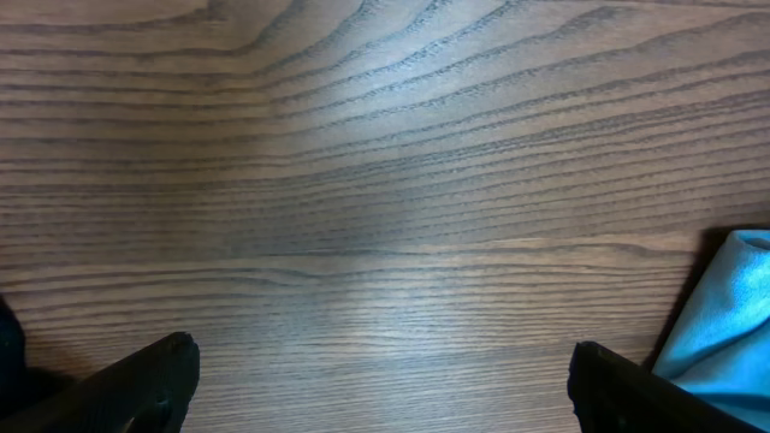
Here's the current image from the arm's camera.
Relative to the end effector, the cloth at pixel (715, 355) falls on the right.
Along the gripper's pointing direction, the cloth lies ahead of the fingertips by 4.6 in.
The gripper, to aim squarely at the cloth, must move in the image down.
